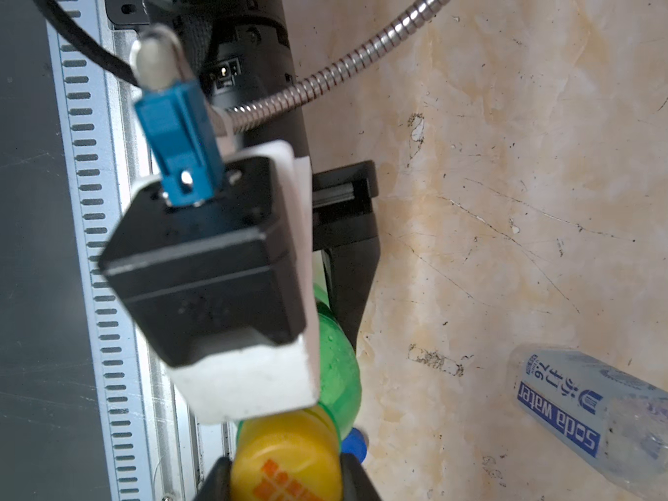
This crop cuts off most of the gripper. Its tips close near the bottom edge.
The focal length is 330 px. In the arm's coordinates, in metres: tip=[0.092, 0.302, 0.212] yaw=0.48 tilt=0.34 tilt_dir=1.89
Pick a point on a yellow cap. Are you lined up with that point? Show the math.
Yellow cap: pixel (285, 493)
Spot straight below the gripper: (289, 479)
Gap right in the image ~ -0.002 m
Gap up in the image ~ 0.005 m (measured in the arm's xy plane; from this camera angle, the point appears below the landing spot)
Image right, in the arm's axes = (cos(yaw), sin(yaw)) = (cos(0.48), sin(0.48)) = (0.887, 0.462)
Image up, in the arm's axes = (-sin(yaw), cos(yaw)) = (-0.462, 0.887)
Move = gap right * image right + gap up * image up = -0.002 * (0.887, 0.462) + 0.005 * (-0.462, 0.887) = (-0.004, 0.004) m
Goal = tip + move = (0.092, 0.302) + (-0.004, 0.004) = (0.088, 0.306) m
Distance to move = sqrt((-0.004)**2 + 0.004**2) = 0.006 m
Lined up (within 0.02 m)? 0.006 < 0.02, so yes
